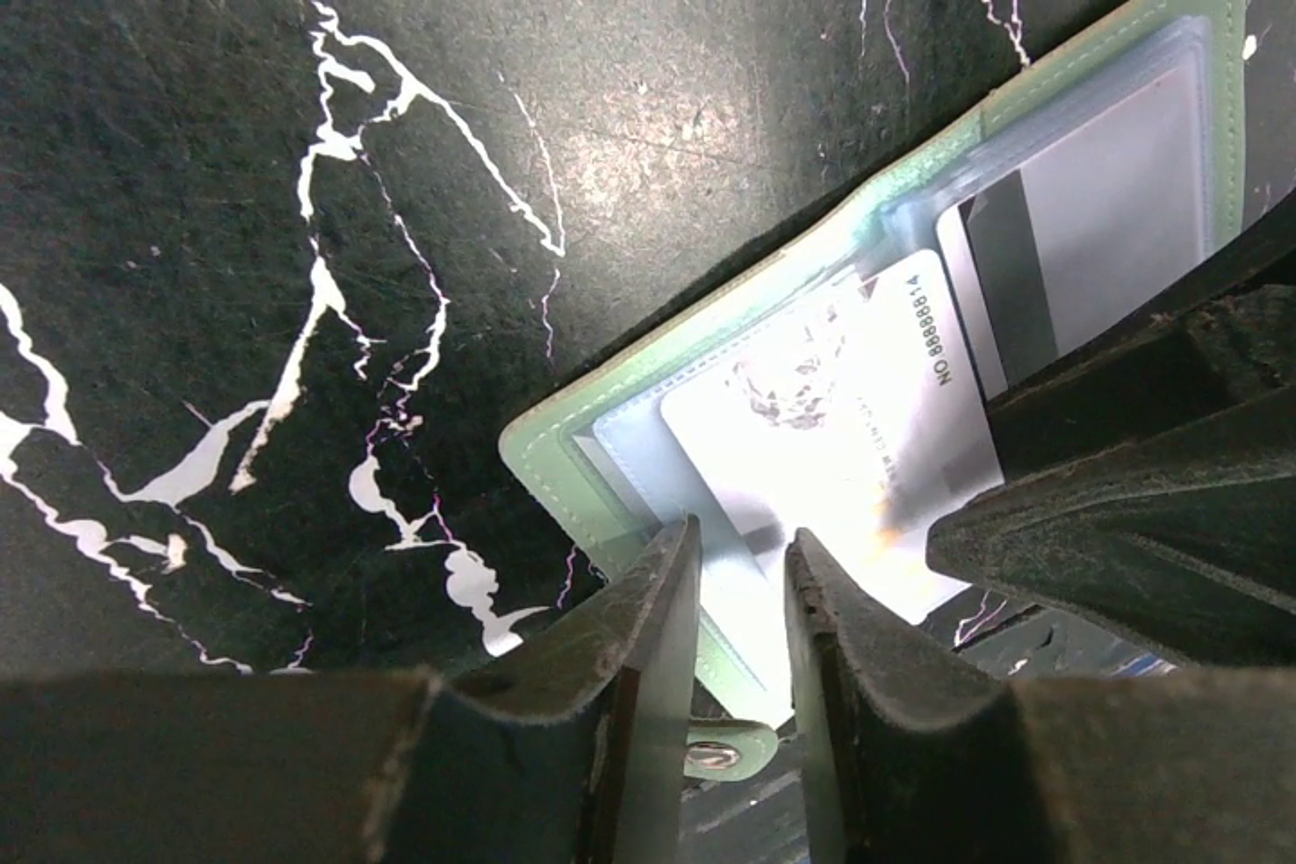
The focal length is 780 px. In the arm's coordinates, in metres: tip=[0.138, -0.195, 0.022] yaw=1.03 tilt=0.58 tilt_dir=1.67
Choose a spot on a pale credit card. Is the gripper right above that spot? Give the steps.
Pale credit card: pixel (828, 427)
Spot straight below the gripper: (731, 526)
Gap right in the image: about 0.020 m
Gap up in the image: about 0.018 m
Image right, in the arm's axes = (cos(yaw), sin(yaw)) = (cos(1.03), sin(1.03)) = (0.515, 0.857)
Image up, in the arm's axes = (-sin(yaw), cos(yaw)) = (-0.857, 0.515)
Move = gap right * image right + gap up * image up = 0.020 * (0.515, 0.857) + 0.018 * (-0.857, 0.515) = (-0.005, 0.026) m
Goal = tip + move = (0.138, -0.195) + (-0.005, 0.026) = (0.133, -0.169) m
Distance to move = sqrt((-0.005)^2 + 0.026^2) = 0.026 m
Lined up (within 0.02 m)? 0.026 >= 0.02, so no
